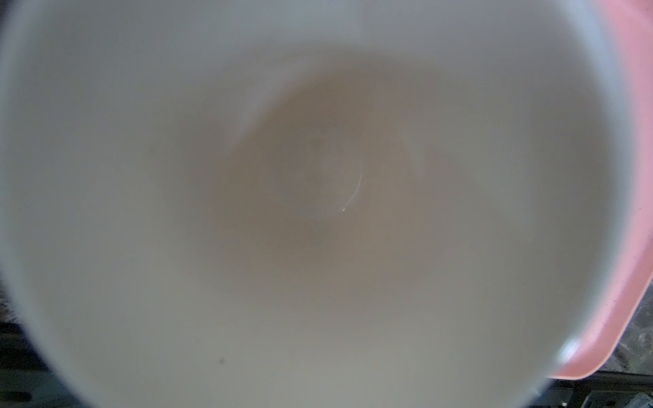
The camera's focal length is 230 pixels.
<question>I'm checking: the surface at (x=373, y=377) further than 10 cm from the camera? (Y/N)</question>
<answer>N</answer>
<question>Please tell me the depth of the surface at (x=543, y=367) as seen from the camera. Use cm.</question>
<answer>5.4 cm</answer>
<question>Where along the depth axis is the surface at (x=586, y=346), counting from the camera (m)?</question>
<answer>0.224 m</answer>
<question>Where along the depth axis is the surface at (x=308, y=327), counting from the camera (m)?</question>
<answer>0.067 m</answer>
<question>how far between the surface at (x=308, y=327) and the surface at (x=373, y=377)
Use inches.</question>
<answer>0.8 in</answer>
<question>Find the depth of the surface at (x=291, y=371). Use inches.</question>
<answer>2.6 in</answer>
